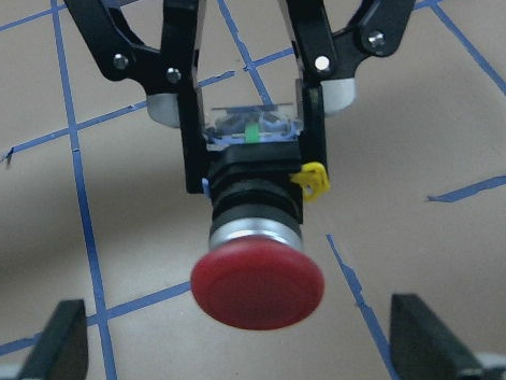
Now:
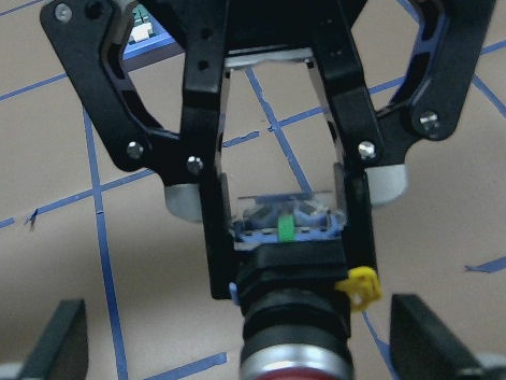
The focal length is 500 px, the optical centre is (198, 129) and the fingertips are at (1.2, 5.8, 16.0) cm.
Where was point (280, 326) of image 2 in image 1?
[243, 205]
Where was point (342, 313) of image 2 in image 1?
[295, 200]
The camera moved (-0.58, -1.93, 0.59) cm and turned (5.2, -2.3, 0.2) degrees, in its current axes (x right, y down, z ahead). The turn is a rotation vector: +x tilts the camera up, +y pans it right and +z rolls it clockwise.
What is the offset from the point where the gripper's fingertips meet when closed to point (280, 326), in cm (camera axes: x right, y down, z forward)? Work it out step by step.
Match in image 1: (243, 205)
Lens distortion: small
Without the rotation = (243, 205) rotated by (-5.2, 2.3, -0.2) degrees = (265, 252)
Parallax in y = 252 - 326 = -74 px
Pixels from centre = 252 - 129 = 123 px
Depth = (focal length * move down - pixels from centre * move ahead) / parallax = (500 * (-1.93) - 123 * 0.59) / (-74) = (-965 - 72.57) / (-74) = -1037.57 / (-74) = 14.0 cm
Right of the camera = (x - centre x) * depth / focal length = (280 - 198) * 14.0 / 500 = 2.3 cm
Down from the camera = (y - centre y) * depth / focal length = (326 - 129) * 14.0 / 500 = 5.5 cm
From the fingertips = (right, down, depth) - fingertips = (2.3, 5.5, 14.0) - (1.2, 5.8, 16.0) = (1.1, -0.3, -2.0) cm
Between the fingers? yes
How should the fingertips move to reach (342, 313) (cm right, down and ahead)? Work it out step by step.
Match in image 1: (295, 200)
Lens distortion: small
Without the rotation = (295, 200) rotated by (-5.2, 2.3, -0.2) degrees = (318, 247)
Parallax in y = 247 - 313 = -66 px
Pixels from centre = 247 - 129 = 118 px
Depth = (focal length * move down - pixels from centre * move ahead) / parallax = (500 * (-1.93) - 118 * 0.59) / (-66) = (-965 - 69.62) / (-66) = -1034.62 / (-66) = 15.7 cm
Right of the camera = (x - centre x) * depth / focal length = (342 - 198) * 15.7 / 500 = 4.5 cm
Down from the camera = (y - centre y) * depth / focal length = (313 - 129) * 15.7 / 500 = 5.8 cm
From the fingertips = (right, down, depth) - fingertips = (4.5, 5.8, 15.7) - (1.2, 5.8, 16.0) = (3.3, 0.0, -0.3) cm
Between the fingers? maybe
